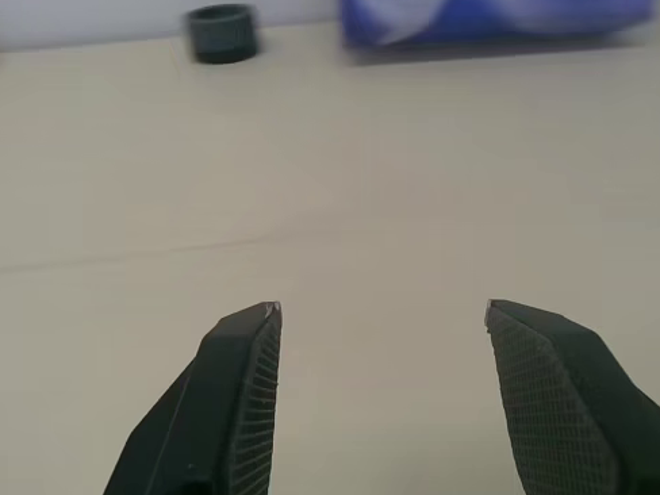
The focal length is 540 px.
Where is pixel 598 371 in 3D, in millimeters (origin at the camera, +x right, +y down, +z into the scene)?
(35, 16, 68)

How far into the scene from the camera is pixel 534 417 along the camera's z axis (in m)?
0.077

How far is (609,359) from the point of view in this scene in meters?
0.069

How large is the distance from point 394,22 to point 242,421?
39.0 centimetres

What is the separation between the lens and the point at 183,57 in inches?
19.39

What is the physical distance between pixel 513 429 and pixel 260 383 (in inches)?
1.72

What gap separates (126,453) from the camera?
6.3 cm

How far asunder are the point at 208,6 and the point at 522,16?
0.978ft

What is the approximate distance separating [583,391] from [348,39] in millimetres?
398

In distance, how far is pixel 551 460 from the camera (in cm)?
7.1

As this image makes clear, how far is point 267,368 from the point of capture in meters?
0.081

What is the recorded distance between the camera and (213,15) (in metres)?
0.490

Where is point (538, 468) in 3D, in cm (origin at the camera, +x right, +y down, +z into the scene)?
(3.1, 3.3, 7.6)

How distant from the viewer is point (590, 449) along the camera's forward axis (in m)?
0.062

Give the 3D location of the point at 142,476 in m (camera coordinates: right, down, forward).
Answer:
(-0.022, 0.026, 0.060)

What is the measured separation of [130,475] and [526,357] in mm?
57

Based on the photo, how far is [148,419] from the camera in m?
0.067
